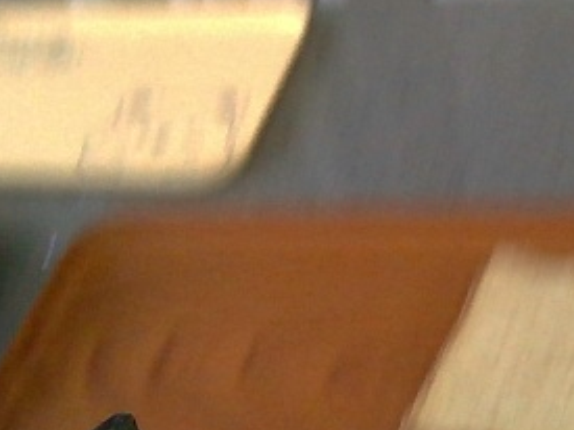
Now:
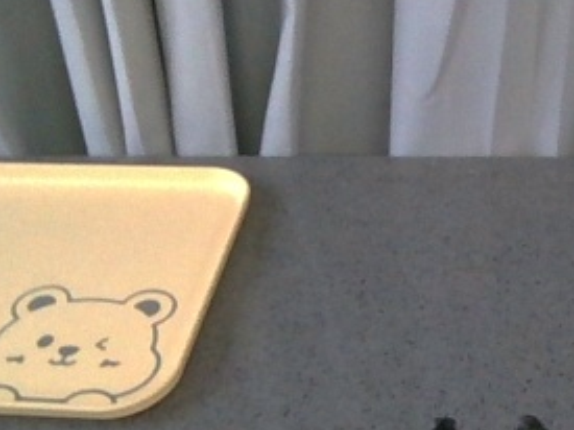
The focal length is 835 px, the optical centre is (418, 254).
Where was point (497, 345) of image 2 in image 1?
[518, 128]
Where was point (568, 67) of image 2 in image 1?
out of view
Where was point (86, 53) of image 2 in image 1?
out of view
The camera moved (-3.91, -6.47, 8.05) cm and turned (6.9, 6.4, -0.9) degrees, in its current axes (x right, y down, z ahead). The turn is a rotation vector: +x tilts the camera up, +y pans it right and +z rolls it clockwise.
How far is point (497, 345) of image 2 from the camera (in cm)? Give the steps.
Match in image 1: (518, 128)
Lens distortion: small
Without the rotation = (518, 128) rotated by (-6.9, -6.4, 0.9) degrees = (425, 231)
Parallax in y = 231 - 345 = -114 px
Pixels from centre = 231 - 254 = -23 px
Depth = (focal length * move down - pixels from centre * move ahead) / parallax = (835 * (-6.47) - (-23) * 8.05) / (-114) = (-5402.45 - (-185.15)) / (-114) = -5217.3 / (-114) = 45.8 cm
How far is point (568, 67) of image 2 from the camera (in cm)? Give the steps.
Match in image 1: out of view, so can't triangulate
Depth: about 57.0 cm
